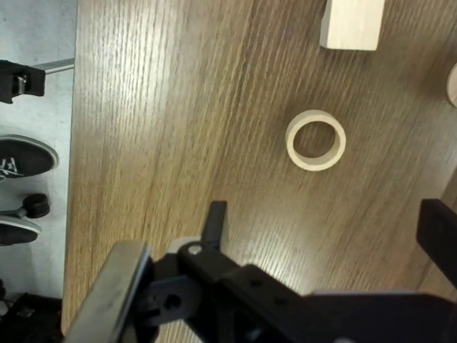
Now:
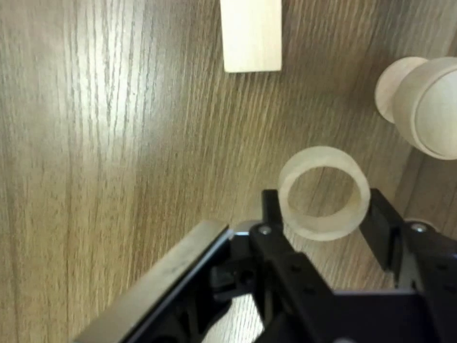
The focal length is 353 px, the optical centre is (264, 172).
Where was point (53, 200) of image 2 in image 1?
[143, 155]
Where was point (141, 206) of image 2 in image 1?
[220, 168]
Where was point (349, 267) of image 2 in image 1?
[399, 242]
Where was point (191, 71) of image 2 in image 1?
[286, 46]
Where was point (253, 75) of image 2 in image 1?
[340, 55]
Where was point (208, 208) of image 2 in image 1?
[280, 175]
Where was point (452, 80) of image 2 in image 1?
out of view
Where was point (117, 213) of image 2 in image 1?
[198, 172]
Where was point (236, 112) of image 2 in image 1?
[320, 88]
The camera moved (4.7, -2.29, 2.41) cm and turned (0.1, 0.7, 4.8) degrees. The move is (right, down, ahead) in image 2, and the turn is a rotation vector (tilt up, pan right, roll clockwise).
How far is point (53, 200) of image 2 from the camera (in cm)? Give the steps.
Match in image 1: (143, 155)
Lens distortion: small
With the camera's turn undone = (143, 155) rotated by (-0.1, -0.7, -4.8) degrees = (137, 166)
Shift in x = 137 - 53 = 84 px
Pixels from centre = 137 - 264 = -127 px
Depth = (focal length * move right - pixels from centre * move ahead) / shift = (353 * 4.7 - (-127) * 2.41) / 84 = (1659.1 - (-306.07)) / 84 = 1965.17 / 84 = 23.4 cm
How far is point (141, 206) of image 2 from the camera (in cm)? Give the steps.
Match in image 1: (220, 168)
Lens distortion: small
With the camera's turn undone = (220, 168) rotated by (-0.1, -0.7, -4.8) degrees = (215, 172)
Shift in x = 215 - 141 = 74 px
Pixels from centre = 215 - 264 = -49 px
Depth = (focal length * move right - pixels from centre * move ahead) / shift = (353 * 4.7 - (-49) * 2.41) / 74 = (1659.1 - (-118.09)) / 74 = 1777.19 / 74 = 24.0 cm
